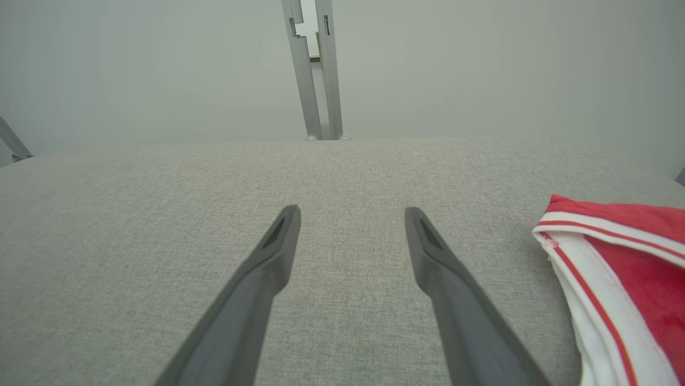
Prompt: Quick one: depth of the surface at (x=572, y=111)? A rough figure will do. Reply in plain English.
Response: Around 58 cm.

Prompt: The garment seen at (x=631, y=267) is how far from the camera? A rough figure will do. Reply in plain English.
Response: Close to 14 cm.

Prompt: Which is nearer to us in this shot, the surface at (x=580, y=191) or the surface at (x=561, y=365)? Reply in plain English.
Response: The surface at (x=561, y=365) is the nearer one.

Prompt: How much is the distance from the garment seen at (x=631, y=267) to the surface at (x=472, y=77)? A rough figure will do. Reply in plain English.
Response: I get 52 cm.

